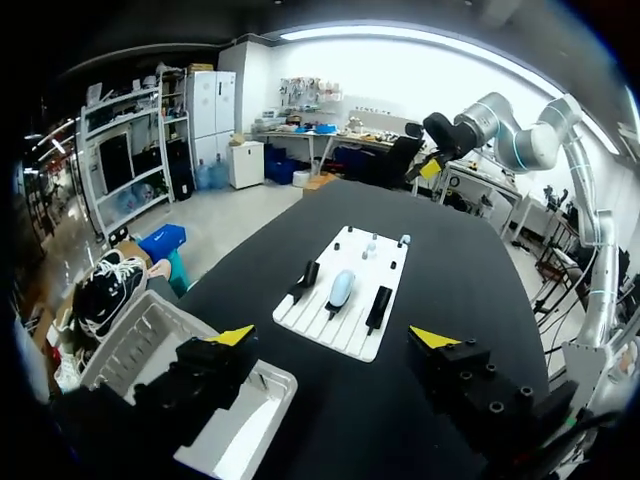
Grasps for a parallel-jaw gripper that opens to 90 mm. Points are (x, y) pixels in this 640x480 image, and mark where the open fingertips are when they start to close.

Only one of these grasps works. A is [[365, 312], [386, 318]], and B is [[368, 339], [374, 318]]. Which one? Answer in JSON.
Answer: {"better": "A", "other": "finger_hits_object"}

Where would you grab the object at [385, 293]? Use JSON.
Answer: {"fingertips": [[362, 310], [389, 320]]}

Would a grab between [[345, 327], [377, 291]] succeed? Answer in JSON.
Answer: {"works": false, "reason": "misses"}

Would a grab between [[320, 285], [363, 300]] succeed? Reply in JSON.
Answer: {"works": true}

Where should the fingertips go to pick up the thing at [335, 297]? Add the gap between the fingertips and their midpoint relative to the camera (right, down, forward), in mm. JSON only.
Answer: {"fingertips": [[326, 290], [354, 301]], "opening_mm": 45, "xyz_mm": [8, 63, 300]}

